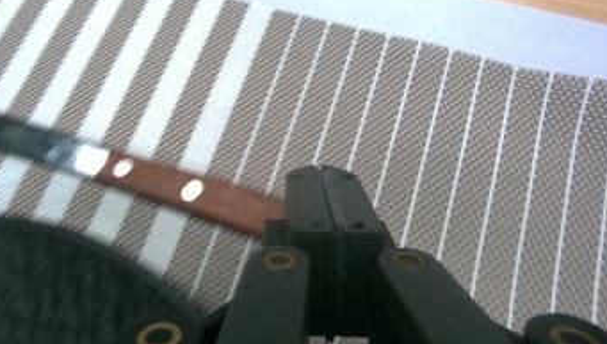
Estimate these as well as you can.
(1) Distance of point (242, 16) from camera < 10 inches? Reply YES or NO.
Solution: YES.
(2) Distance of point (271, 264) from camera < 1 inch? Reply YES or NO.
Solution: NO.
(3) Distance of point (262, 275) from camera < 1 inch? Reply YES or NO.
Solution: NO.
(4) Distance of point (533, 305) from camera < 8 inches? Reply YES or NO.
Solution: YES.
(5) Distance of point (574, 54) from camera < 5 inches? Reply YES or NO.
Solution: NO.
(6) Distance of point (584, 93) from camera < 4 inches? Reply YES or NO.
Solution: NO.
